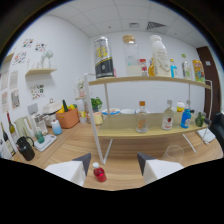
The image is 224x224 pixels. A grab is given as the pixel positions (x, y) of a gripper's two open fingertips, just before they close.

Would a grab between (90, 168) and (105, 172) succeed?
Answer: Yes

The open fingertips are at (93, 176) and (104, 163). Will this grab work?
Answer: Yes

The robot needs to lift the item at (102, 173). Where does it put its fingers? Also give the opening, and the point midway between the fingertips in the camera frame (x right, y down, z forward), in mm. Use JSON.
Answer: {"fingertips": [[88, 172], [108, 169]], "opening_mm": 64, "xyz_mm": [-43, 186, 228]}

